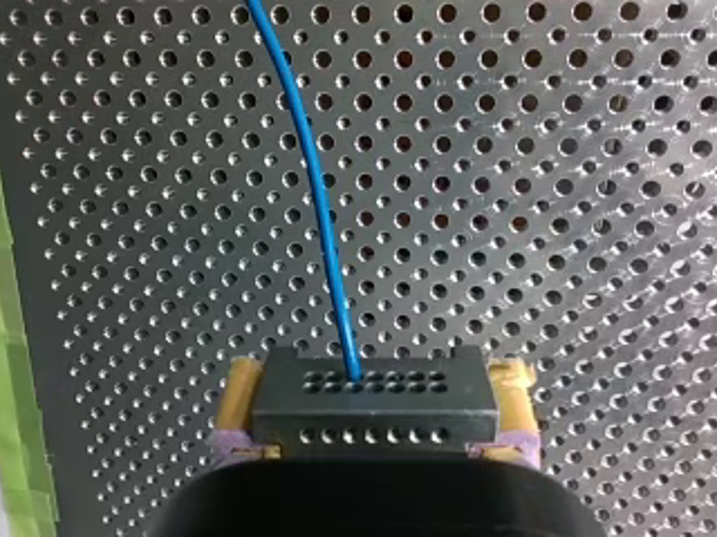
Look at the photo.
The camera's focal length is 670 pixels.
Who is nearer to the camera, the spot at pixel x=7, y=112 or the spot at pixel x=639, y=45?
=> the spot at pixel x=639, y=45
What's the distance to the spot at pixel x=487, y=316 from the camera position?
=> about 36.7 cm
Determine whether the spot at pixel x=30, y=509 or the spot at pixel x=173, y=332 is closer to the camera.
=> the spot at pixel x=173, y=332
camera to the spot at pixel x=258, y=182 distance pls
=> about 36.6 cm
Is distance camera to the spot at pixel x=382, y=54 smaller than 70 cm? Return a boolean.
=> true
Checking: how far is the spot at pixel x=7, y=112 from the spot at pixel x=487, y=316?
=> about 28.5 cm
how far is the spot at pixel x=258, y=182 from the spot at pixel x=173, y=332 in real life
=> about 11.1 cm
